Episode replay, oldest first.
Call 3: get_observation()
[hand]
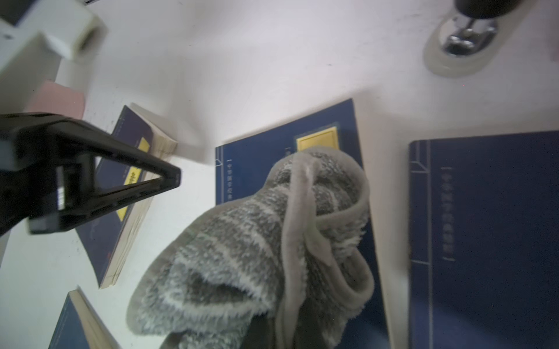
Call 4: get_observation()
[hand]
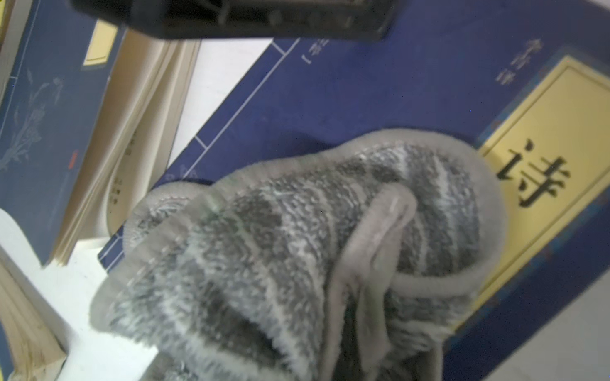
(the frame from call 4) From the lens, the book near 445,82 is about 10 centimetres away.
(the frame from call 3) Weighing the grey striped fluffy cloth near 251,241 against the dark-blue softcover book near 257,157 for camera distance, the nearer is the grey striped fluffy cloth.
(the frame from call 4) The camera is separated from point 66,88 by 14 centimetres.
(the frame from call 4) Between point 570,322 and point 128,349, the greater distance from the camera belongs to point 128,349.
